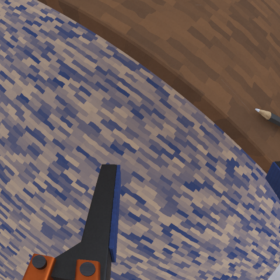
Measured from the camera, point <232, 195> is 808 mm away.
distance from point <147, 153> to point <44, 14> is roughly 825 mm
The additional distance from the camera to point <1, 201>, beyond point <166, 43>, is 516 mm.
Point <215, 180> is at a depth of 798 mm.
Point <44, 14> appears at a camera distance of 730 mm.
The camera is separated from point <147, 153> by 766 mm.
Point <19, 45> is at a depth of 711 mm.
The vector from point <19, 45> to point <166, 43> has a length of 874 mm.
